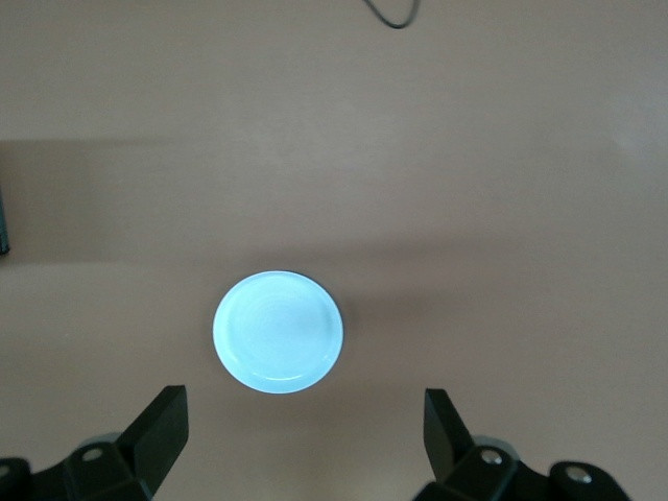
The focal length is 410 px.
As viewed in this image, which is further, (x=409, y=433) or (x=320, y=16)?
(x=409, y=433)

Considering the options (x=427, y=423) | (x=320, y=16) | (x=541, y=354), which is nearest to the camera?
(x=427, y=423)

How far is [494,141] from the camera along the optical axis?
562 mm

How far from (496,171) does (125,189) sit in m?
0.522

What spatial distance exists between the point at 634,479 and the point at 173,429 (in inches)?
31.25

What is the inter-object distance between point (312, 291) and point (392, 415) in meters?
0.231

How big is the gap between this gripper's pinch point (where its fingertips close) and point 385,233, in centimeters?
43.1

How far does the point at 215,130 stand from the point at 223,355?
0.319 m

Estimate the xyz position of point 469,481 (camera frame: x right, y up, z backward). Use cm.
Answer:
(3.2, -5.5, -9.6)

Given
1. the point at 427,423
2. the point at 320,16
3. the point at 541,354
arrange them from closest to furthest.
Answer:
the point at 427,423
the point at 320,16
the point at 541,354

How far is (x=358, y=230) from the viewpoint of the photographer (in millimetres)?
577

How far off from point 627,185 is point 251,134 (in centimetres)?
54.1

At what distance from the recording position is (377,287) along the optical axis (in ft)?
1.934

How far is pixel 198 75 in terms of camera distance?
54.3cm

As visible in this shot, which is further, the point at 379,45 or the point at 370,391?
the point at 370,391

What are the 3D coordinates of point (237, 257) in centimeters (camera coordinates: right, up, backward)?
(-14.2, -0.7, -58.0)

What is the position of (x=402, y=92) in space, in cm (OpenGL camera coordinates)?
(9.0, 21.9, -55.1)

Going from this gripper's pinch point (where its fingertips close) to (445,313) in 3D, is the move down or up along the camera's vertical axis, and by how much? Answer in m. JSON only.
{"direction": "down", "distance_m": 0.031}

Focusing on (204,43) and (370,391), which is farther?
(370,391)

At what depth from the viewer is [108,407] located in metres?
0.608

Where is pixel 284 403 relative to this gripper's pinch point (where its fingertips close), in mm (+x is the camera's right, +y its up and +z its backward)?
(-69, -171, -449)

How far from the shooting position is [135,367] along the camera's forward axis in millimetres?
600

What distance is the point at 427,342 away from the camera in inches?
23.72

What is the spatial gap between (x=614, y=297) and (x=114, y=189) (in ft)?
2.443

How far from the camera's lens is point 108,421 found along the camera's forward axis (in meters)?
0.611

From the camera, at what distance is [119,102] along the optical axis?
546 mm

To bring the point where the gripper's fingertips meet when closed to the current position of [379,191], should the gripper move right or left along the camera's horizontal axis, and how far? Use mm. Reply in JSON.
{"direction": "right", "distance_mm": 71}
